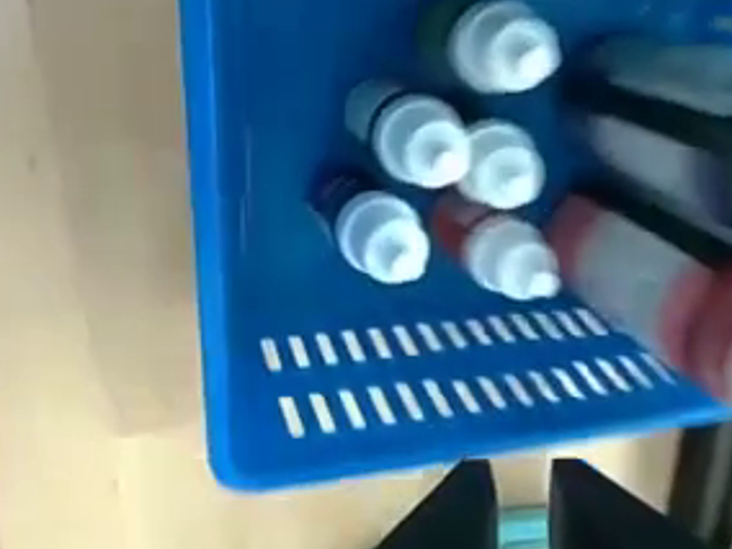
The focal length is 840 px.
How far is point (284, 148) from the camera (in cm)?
20.0
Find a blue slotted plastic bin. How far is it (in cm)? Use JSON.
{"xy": [369, 377], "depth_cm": 20.6}
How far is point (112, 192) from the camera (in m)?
0.192
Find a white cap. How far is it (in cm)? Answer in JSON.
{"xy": [501, 184], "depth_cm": 17.7}
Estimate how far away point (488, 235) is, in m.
0.196
